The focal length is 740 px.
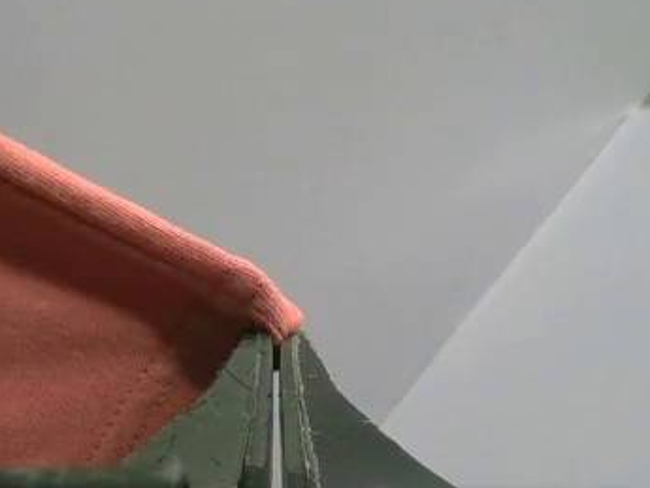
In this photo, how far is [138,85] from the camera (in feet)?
1.80

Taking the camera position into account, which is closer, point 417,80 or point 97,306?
point 97,306

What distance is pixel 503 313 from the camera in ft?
2.54

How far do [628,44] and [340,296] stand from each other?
0.40m

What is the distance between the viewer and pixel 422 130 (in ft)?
2.27

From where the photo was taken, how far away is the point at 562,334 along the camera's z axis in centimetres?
71.9

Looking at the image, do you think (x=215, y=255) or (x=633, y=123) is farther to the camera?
(x=633, y=123)

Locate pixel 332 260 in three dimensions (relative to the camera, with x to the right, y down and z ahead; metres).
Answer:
(0.006, 0.016, 0.692)

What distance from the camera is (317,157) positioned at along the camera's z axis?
2.116 ft

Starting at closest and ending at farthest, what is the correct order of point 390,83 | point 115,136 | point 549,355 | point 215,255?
1. point 215,255
2. point 115,136
3. point 390,83
4. point 549,355

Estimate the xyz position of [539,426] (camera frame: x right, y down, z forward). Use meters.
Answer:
(0.194, 0.166, 0.680)

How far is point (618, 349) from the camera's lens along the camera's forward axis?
26.59 inches

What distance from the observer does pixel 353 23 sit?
0.62 metres

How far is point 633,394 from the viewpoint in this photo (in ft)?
2.11

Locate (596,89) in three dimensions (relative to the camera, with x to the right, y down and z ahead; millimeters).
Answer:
(279, -159, 781)

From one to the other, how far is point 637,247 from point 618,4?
0.24m

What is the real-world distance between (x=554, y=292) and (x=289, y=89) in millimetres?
343

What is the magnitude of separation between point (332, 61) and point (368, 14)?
49 millimetres

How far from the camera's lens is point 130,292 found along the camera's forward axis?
148mm

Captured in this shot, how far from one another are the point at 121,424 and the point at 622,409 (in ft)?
1.91

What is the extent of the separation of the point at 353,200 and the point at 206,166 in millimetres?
149

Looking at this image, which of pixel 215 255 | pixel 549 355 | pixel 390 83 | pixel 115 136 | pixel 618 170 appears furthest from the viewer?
pixel 618 170

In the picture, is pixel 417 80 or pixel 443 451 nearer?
pixel 417 80
